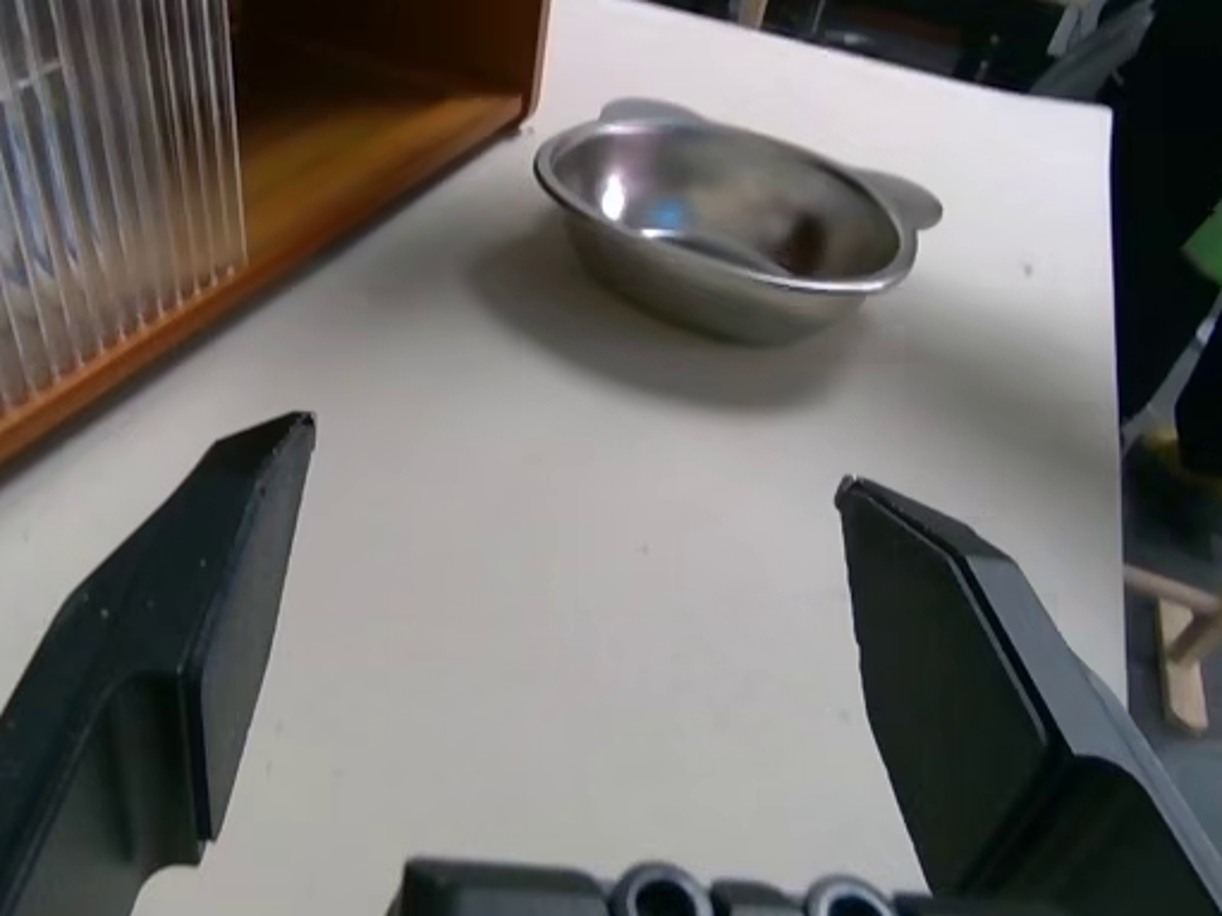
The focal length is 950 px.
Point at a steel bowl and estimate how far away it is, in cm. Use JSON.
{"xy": [742, 235], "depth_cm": 41.0}
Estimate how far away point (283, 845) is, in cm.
19.2
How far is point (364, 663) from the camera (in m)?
0.228
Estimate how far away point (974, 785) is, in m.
0.080
